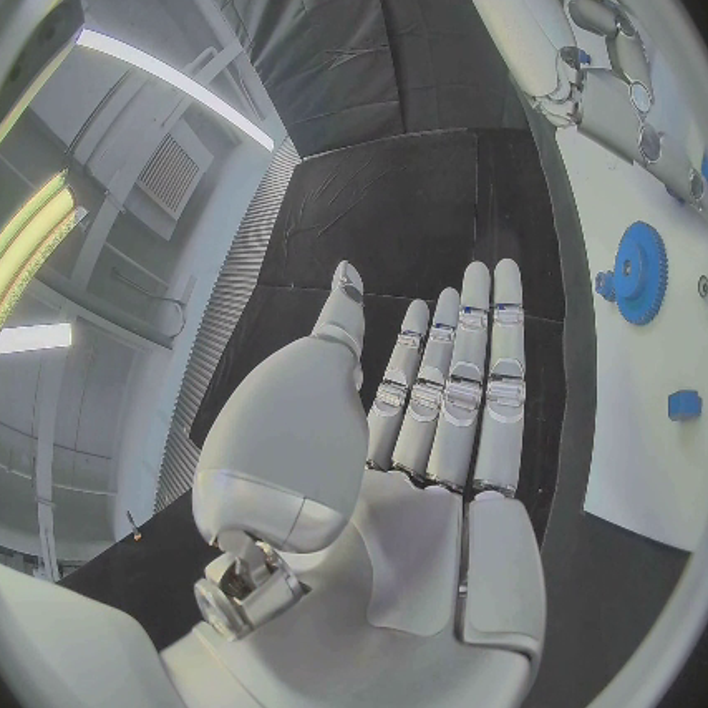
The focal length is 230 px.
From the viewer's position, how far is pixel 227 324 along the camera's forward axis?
114.9 centimetres

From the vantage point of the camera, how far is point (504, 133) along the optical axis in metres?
0.699

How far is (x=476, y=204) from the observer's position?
0.684 meters

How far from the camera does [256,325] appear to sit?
3.246 feet

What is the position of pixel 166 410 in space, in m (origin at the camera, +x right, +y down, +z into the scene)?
(-1.309, 0.336, 1.223)

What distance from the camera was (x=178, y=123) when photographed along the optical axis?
1.177 metres

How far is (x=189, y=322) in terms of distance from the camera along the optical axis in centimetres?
134.8

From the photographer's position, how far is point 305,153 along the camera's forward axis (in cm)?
118.3

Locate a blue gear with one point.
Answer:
(639, 271)

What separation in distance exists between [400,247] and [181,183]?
6.753 feet

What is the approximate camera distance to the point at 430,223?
748mm

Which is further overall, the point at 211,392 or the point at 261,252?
the point at 261,252

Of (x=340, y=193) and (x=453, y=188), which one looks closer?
(x=453, y=188)

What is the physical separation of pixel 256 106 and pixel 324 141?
1.749 meters

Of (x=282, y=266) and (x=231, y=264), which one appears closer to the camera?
(x=282, y=266)

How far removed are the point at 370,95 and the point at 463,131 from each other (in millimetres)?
478

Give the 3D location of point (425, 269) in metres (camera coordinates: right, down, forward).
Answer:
(0.243, -0.228, 0.717)

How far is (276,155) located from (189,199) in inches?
35.74
